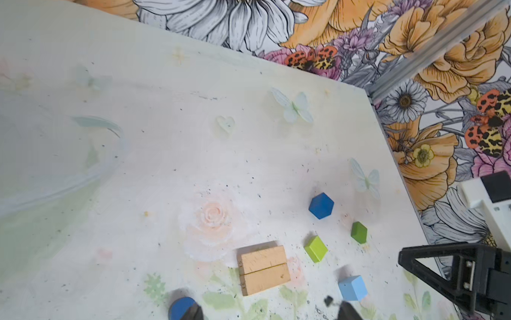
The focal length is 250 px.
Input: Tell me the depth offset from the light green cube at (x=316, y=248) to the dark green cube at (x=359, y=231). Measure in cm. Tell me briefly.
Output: About 7.2 cm.
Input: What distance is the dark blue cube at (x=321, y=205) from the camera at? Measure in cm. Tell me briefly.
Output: It's roughly 44.3 cm from the lens.
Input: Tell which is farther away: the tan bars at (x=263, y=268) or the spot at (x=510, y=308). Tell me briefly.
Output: The tan bars at (x=263, y=268) is the more distant one.
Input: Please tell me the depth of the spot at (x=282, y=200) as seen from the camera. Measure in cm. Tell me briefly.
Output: I'd estimate 43.8 cm.
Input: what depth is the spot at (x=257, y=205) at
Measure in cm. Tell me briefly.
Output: Somewhere near 40.8 cm.
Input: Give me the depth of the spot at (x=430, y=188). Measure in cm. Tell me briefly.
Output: Around 70.0 cm.
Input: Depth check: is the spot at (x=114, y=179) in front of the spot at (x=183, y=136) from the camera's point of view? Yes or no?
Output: yes
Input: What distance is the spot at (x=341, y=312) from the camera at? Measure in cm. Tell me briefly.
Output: Maybe 8.6 cm.
